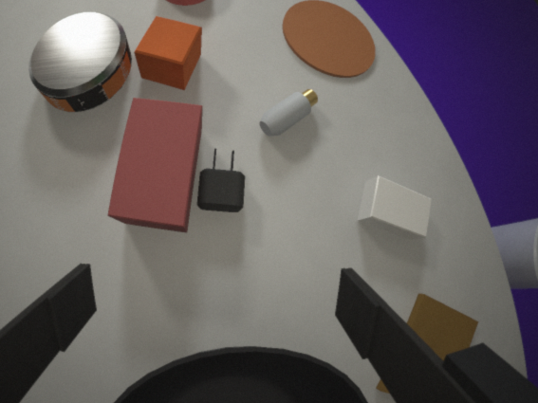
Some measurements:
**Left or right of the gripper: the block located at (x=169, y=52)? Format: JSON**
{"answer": "left"}

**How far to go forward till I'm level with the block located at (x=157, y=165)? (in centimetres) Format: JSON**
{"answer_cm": 6.5}

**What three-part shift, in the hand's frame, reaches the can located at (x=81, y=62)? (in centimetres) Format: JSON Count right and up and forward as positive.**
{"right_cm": -10.5, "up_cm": 12.7, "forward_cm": 9.6}

